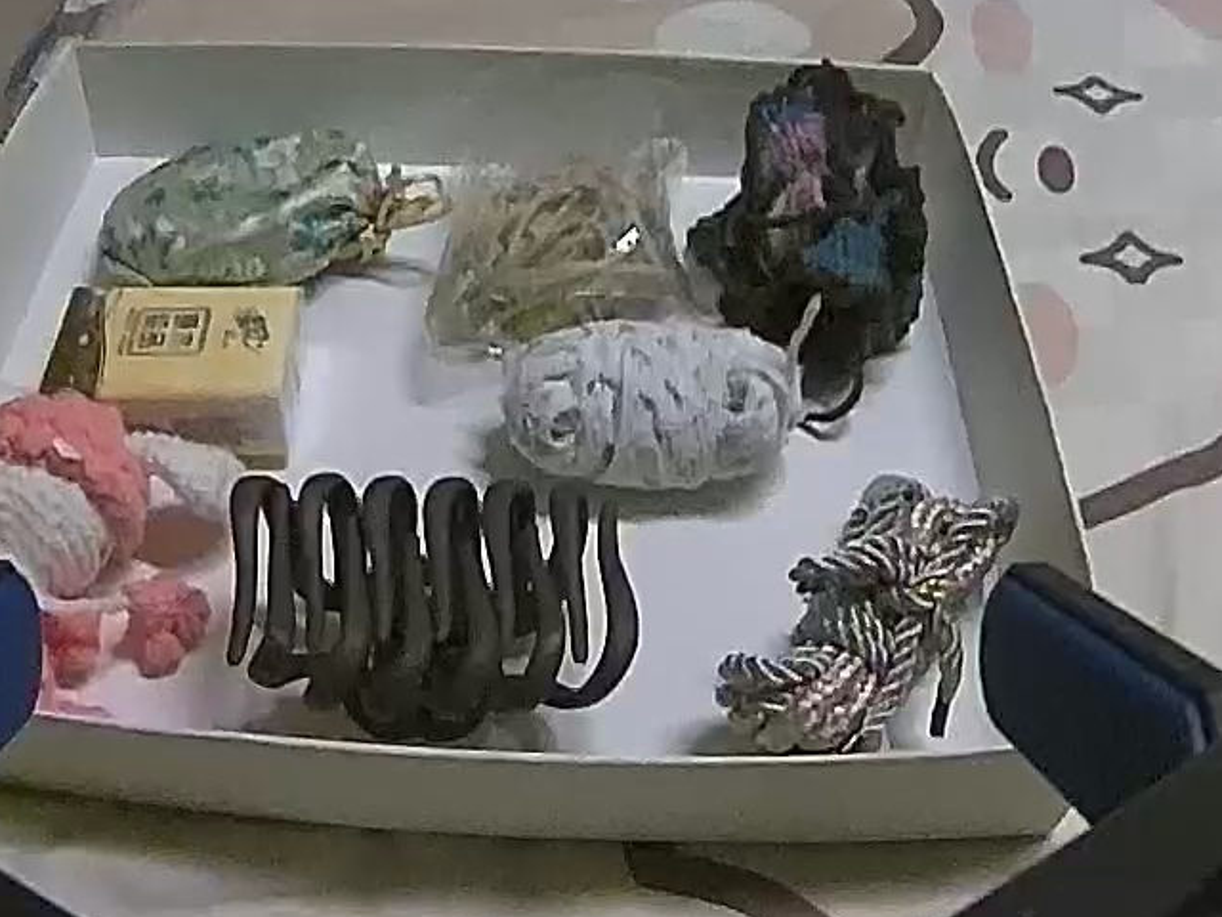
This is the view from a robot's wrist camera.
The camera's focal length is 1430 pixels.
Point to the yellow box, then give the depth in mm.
(199, 360), 403 mm
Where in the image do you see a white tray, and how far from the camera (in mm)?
(999, 302), 408 mm
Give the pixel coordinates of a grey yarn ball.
(646, 407)
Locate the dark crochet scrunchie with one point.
(818, 226)
